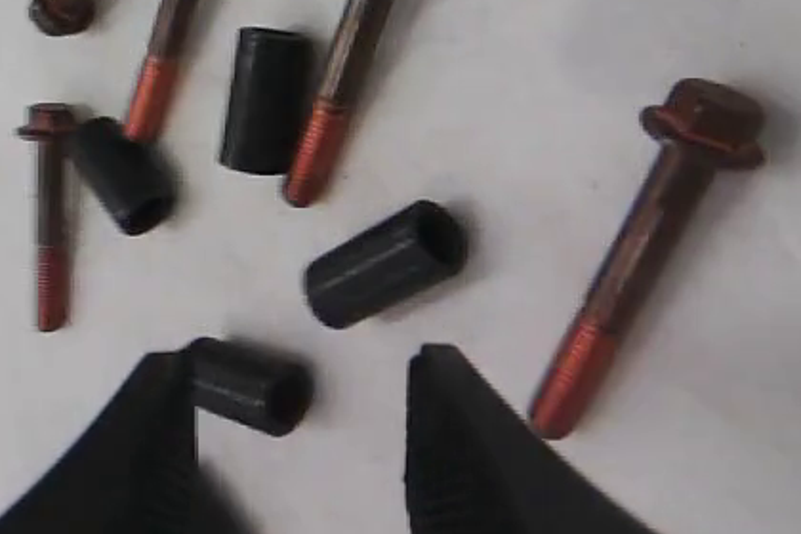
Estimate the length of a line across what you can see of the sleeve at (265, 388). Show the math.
Physical span ≈ 3.4 cm
Edge pixels: (193, 365), (311, 404)
Span in the image = √((311 − 193)² + (404 − 365)²) = 124 px
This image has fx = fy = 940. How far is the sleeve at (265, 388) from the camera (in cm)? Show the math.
Depth = focal length × physical span / span in the image = 940 × 3.4 / 124 = 25.8 cm
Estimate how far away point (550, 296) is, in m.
0.197
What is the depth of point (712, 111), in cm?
16.2
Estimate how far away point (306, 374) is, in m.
0.243
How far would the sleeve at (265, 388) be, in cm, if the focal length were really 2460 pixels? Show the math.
Depth = focal length × physical span / span in the image = 2460 × 3.4 / 124 = 67.5 cm
